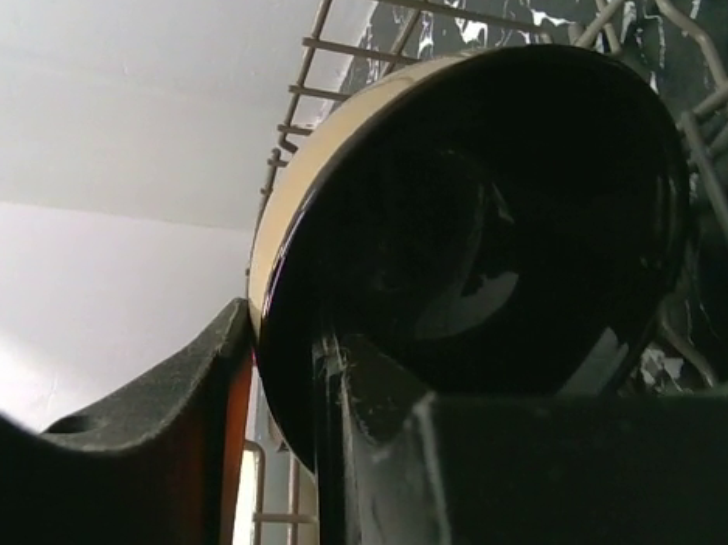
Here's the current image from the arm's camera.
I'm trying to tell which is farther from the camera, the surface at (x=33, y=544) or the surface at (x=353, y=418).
The surface at (x=353, y=418)
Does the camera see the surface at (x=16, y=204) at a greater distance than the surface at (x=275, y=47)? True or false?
True
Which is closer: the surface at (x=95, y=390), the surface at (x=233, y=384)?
The surface at (x=233, y=384)
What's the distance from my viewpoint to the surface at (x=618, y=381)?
About 16.5 cm
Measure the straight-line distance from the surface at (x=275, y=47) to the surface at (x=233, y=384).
About 57.8 cm
